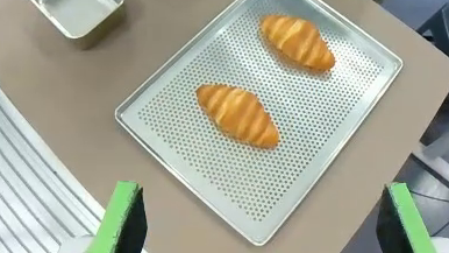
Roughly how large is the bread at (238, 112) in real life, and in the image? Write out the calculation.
Actual span ≈ 13.5 cm
Edge pixels: (210, 85), (273, 147)
Span in the image = √((273 − 210)² + (147 − 85)²) = 88 px
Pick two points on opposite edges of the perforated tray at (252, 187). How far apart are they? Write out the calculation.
Actual span ≈ 30.8 cm
Edge pixels: (193, 38), (334, 158)
Span in the image = √((334 − 193)² + (158 − 38)²) = 185 px
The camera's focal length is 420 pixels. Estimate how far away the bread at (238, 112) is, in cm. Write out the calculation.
Depth = focal length × actual span / span in the image = 420 × 13.5 / 88 = 64.4 cm
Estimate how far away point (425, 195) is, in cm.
149.5
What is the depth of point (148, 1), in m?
0.746
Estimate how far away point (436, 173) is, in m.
1.531
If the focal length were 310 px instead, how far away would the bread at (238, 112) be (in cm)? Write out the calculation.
Depth = focal length × actual span / span in the image = 310 × 13.5 / 88 = 47.6 cm
